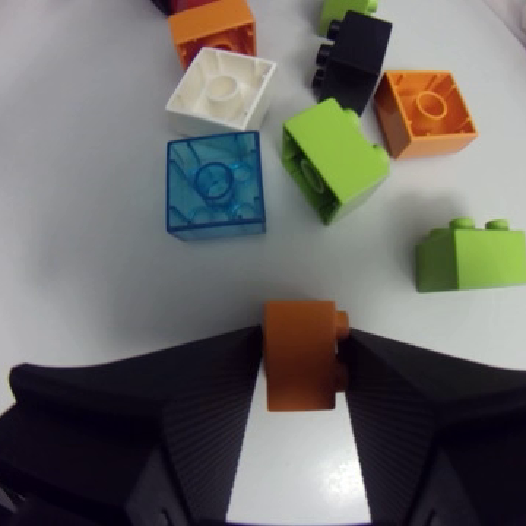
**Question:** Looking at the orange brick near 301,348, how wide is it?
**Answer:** 2.0 cm or so.

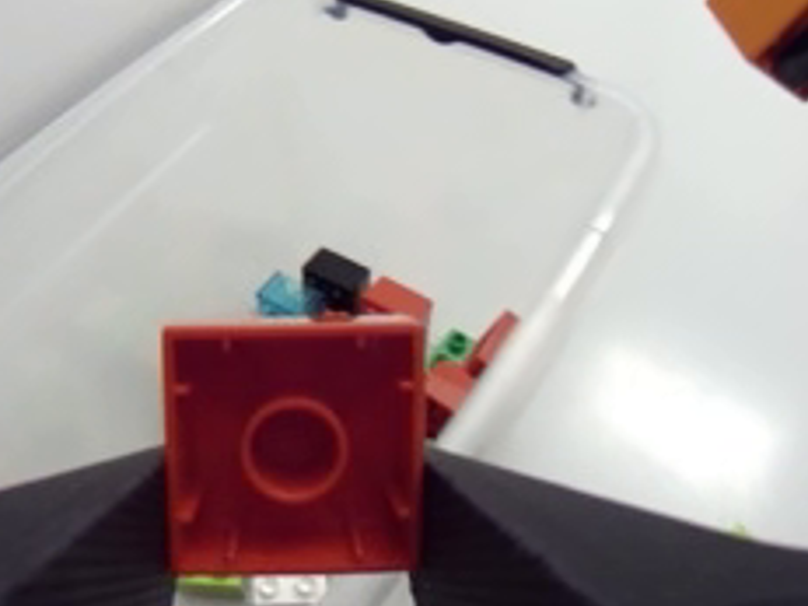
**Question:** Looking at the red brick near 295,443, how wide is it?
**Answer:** 3.0 cm or so.

